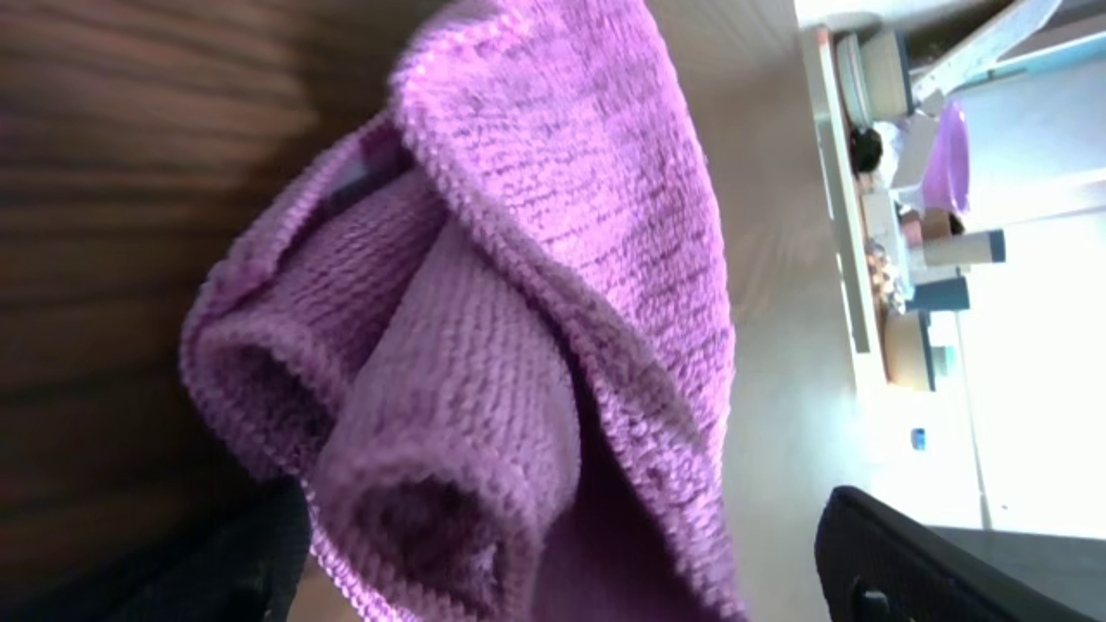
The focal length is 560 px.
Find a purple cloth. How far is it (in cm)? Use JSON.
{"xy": [458, 346], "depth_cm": 7.1}
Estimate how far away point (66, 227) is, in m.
0.077
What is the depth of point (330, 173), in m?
0.094
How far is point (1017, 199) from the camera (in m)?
2.607
